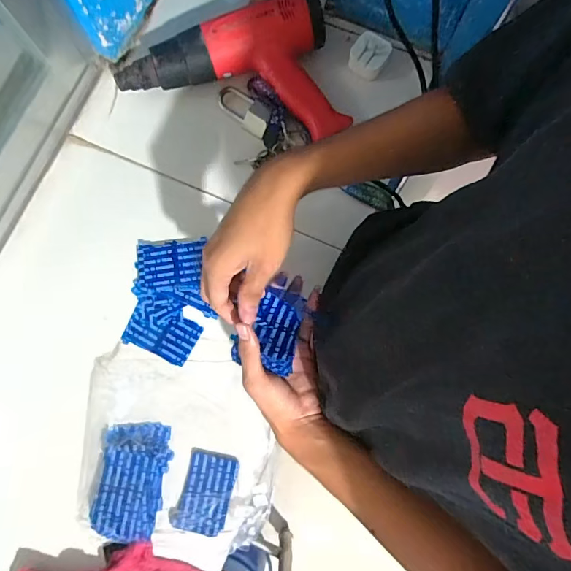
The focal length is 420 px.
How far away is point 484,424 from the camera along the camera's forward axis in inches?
8.20

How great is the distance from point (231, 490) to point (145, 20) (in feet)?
2.06

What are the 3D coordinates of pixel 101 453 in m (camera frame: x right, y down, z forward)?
(-0.210, 0.192, 0.487)

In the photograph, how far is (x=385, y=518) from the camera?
361 millimetres

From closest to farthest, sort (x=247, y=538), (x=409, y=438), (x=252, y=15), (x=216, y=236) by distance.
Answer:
(x=409, y=438) < (x=216, y=236) < (x=247, y=538) < (x=252, y=15)

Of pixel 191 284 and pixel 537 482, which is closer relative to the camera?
pixel 537 482

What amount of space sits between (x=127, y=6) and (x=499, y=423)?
636 mm

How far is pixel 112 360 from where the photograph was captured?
51.9cm

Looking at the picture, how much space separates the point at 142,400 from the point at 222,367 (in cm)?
10.2

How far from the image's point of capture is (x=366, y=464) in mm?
387

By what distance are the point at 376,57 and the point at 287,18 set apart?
0.12 metres

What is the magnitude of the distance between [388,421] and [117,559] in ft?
1.22

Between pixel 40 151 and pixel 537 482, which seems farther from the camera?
pixel 40 151

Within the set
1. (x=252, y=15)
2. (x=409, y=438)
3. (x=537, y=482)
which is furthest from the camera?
(x=252, y=15)

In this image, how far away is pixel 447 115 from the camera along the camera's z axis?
0.36 meters

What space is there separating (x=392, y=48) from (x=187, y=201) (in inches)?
13.13

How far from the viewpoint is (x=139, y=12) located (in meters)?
0.58

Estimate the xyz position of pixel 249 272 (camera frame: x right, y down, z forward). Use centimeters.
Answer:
(-3.1, -1.1, 36.2)

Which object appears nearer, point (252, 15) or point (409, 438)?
point (409, 438)

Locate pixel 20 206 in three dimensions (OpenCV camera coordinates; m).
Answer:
(-0.340, -0.101, 0.543)

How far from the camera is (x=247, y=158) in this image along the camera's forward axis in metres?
0.56

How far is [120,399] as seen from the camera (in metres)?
0.51

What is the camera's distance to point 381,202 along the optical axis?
0.54 meters
